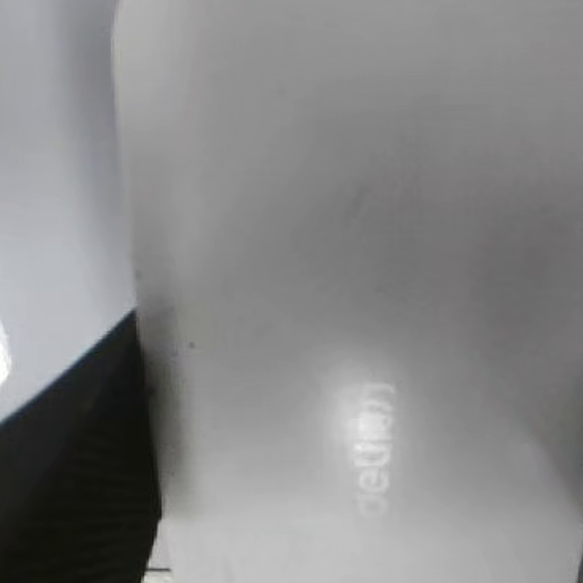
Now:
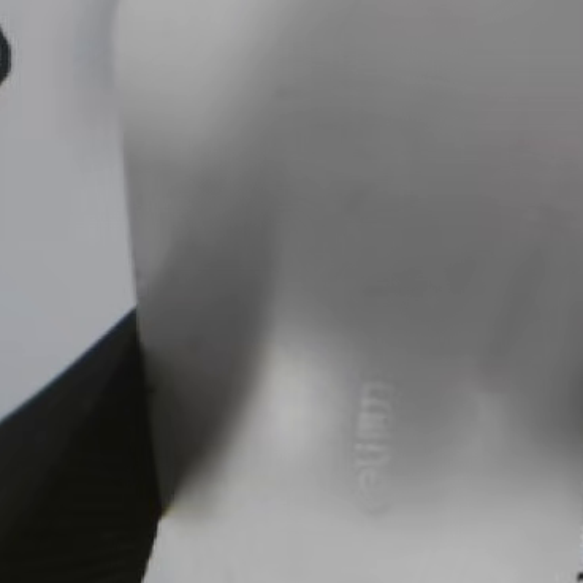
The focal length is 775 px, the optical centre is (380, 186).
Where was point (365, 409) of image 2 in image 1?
moved
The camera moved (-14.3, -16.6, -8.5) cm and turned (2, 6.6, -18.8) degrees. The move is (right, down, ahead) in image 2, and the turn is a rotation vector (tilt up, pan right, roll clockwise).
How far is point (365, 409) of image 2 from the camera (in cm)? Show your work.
Same point in image 1: it moved, so can't triangulate
Depth by eye ≈ 9.8 cm
